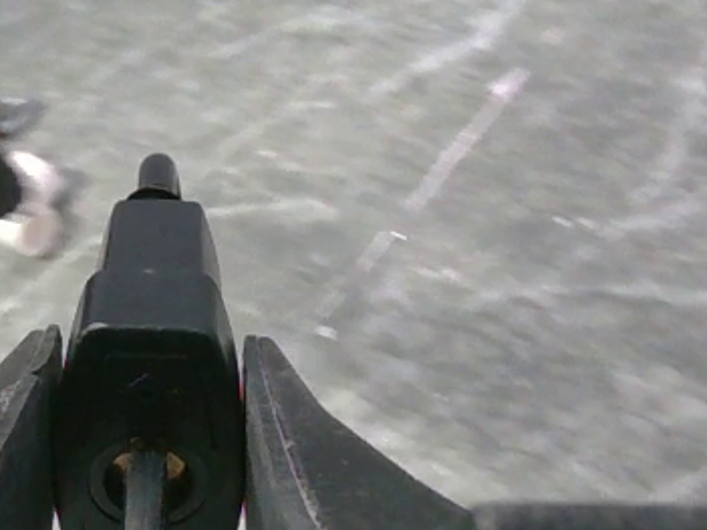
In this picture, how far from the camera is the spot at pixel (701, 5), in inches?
18.4 in
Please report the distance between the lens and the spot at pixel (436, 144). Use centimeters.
47.5 cm
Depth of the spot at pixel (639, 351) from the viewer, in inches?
15.3 in
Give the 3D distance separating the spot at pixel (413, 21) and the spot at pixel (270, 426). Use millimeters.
456 mm
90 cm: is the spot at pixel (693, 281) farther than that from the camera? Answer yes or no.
No
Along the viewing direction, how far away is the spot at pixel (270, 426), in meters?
0.103 m
